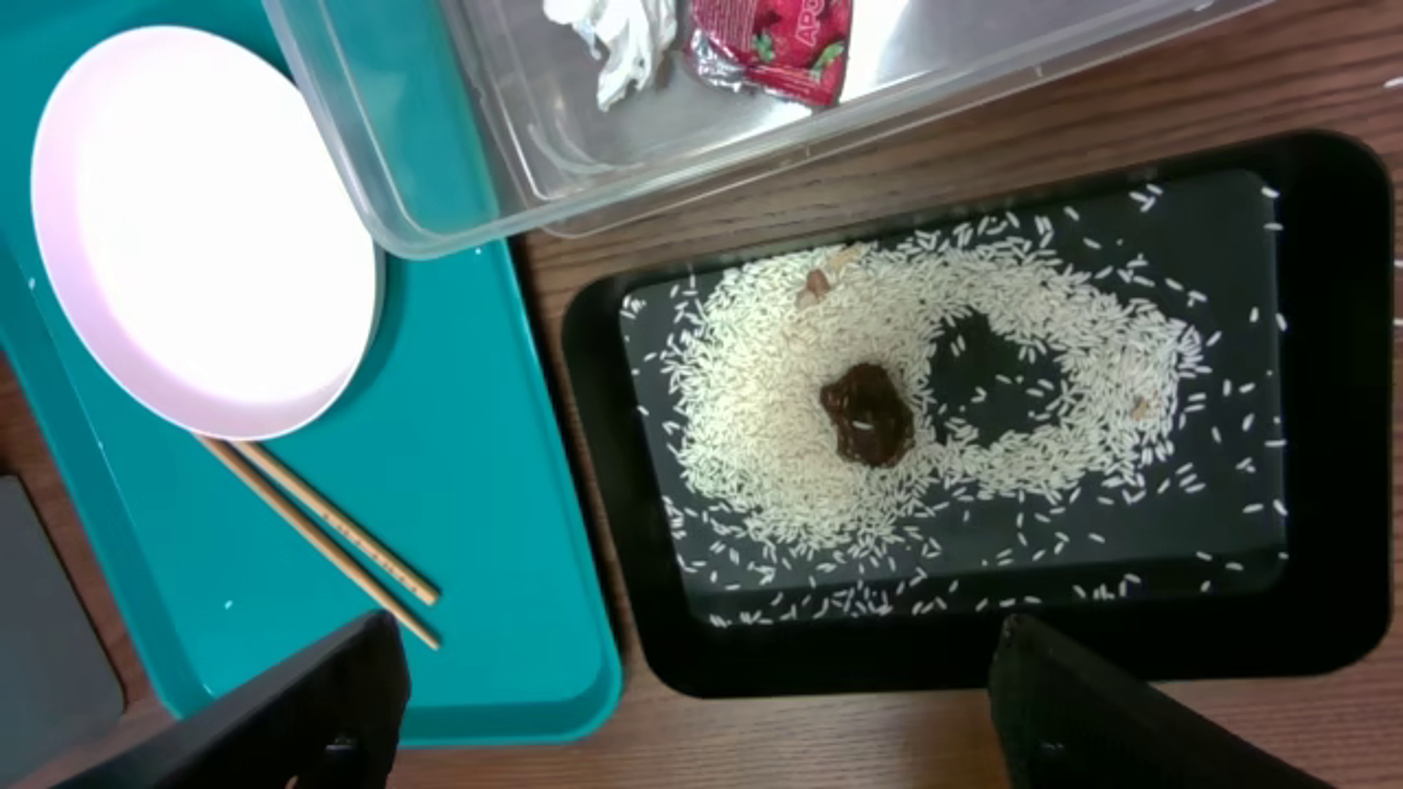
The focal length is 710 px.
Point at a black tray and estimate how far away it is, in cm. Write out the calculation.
Location: (1294, 614)
Edge pixels: (617, 546), (1387, 386)
Apparent size = √((1387 − 617)² + (546 − 386)²) = 786 px
Real size ≈ 28.8 cm
Distance from the camera = focal length × real size ÷ apparent size = 710 × 28.8 ÷ 786 = 26.0 cm
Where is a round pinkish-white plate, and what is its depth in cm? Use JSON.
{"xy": [211, 261], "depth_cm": 34.4}
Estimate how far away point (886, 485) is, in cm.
30.1
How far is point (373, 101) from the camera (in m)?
0.221
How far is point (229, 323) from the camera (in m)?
0.351
